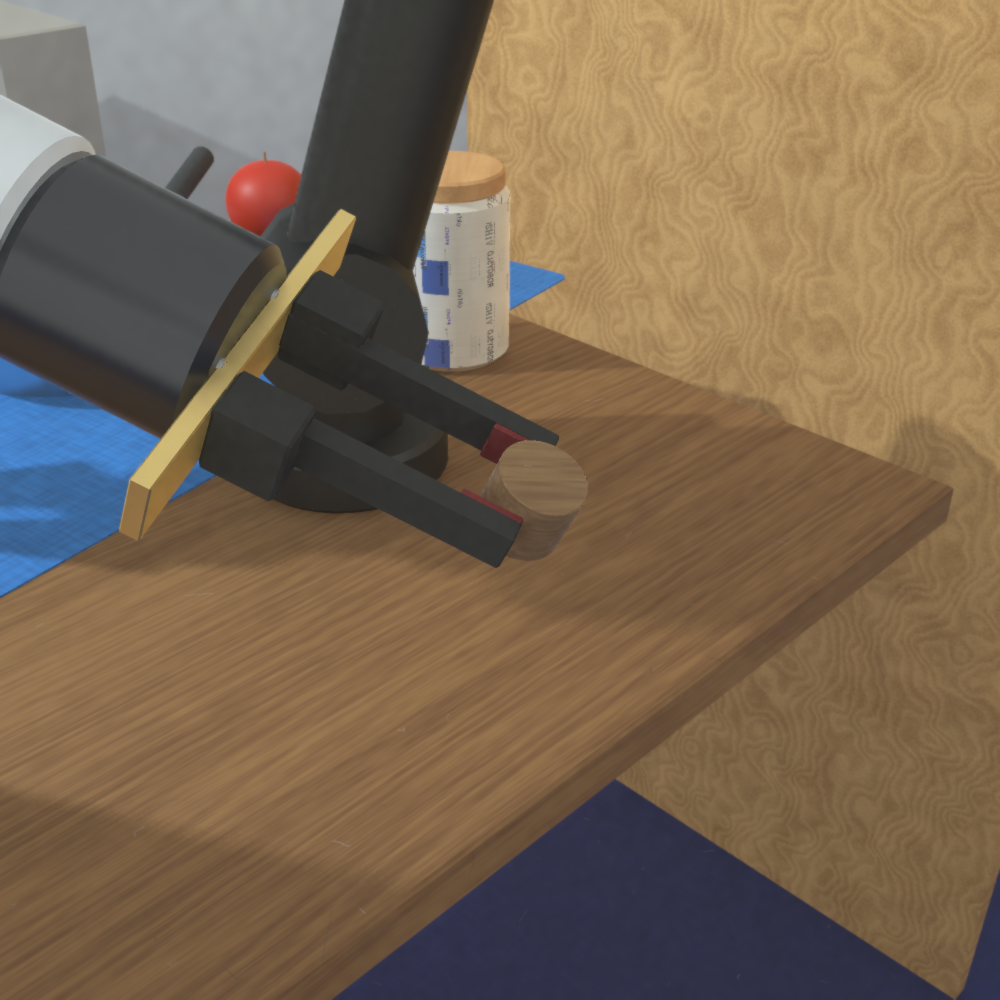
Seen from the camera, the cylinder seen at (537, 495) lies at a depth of 35 cm.
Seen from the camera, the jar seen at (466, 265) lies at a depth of 92 cm.
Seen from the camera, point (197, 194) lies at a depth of 335 cm.
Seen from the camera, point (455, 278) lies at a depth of 92 cm.
